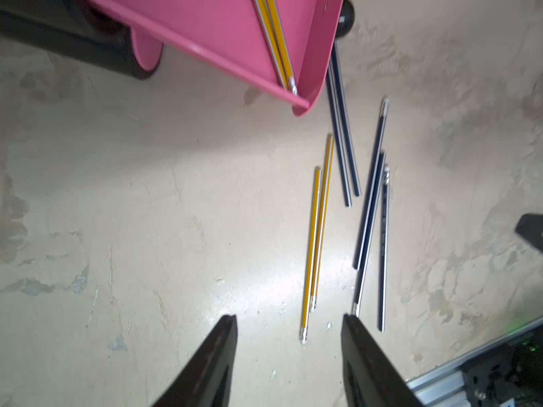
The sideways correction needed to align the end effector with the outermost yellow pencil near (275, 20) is 1.4 centimeters to the left.
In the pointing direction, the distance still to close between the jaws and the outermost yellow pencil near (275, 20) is 16.2 centimeters.
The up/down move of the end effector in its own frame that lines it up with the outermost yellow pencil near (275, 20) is 12.5 centimeters up.
